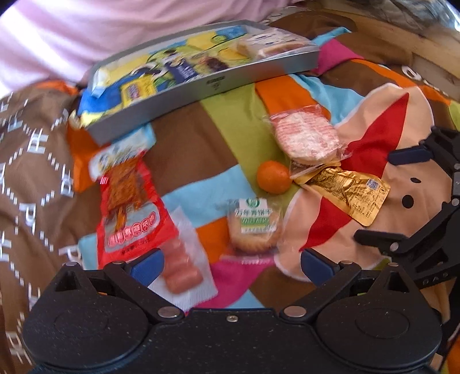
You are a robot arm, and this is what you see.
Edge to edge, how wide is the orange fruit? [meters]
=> About 0.036 m.
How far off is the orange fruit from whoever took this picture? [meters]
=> I'd estimate 0.207 m.
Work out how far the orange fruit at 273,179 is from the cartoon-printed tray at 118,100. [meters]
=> Close to 0.260 m.
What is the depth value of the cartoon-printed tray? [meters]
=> It's roughly 0.272 m from the lens.
